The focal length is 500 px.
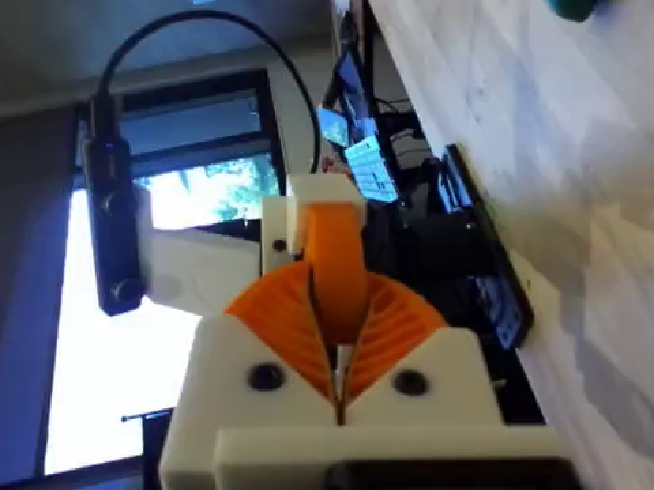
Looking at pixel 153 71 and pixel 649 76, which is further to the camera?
pixel 153 71

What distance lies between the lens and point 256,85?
255.9 cm

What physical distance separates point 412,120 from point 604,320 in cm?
56.0

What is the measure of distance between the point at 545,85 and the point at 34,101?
2.543 m

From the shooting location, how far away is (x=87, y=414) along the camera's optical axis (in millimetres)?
1766

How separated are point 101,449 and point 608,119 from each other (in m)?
1.882

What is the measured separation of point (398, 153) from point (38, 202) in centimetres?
184.2

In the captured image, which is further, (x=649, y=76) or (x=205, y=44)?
(x=205, y=44)

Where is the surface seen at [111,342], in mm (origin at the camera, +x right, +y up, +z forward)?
(-805, -364, 1871)

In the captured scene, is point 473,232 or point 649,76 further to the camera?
point 473,232

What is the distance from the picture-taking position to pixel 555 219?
33.4 cm

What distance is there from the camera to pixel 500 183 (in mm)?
414

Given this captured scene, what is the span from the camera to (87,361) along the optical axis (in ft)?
6.032

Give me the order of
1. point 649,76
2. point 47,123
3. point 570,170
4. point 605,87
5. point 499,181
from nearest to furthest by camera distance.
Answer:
point 649,76, point 605,87, point 570,170, point 499,181, point 47,123

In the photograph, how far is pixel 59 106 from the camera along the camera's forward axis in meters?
2.318

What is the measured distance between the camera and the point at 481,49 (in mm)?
396

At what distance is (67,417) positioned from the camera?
1759 millimetres

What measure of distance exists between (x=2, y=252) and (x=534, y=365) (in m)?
2.134

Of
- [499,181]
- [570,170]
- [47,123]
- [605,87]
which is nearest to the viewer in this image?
[605,87]

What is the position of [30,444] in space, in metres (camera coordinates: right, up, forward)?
(-0.976, -0.659, 1.658)

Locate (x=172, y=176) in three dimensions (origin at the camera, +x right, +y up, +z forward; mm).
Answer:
(-768, 343, 2482)

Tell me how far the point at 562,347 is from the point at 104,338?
183.8cm

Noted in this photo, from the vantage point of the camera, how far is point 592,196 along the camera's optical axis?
0.286 metres
